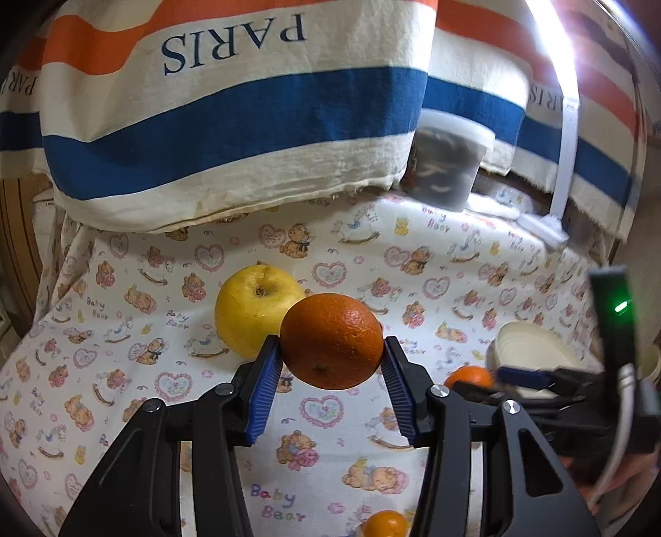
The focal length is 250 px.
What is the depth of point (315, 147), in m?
0.179
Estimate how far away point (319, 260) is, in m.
0.264
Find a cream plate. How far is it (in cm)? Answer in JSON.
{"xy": [533, 347], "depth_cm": 27.7}
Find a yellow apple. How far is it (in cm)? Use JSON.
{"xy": [252, 310], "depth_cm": 19.1}
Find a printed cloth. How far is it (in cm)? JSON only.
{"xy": [331, 264], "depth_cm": 26.7}
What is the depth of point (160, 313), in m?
0.249
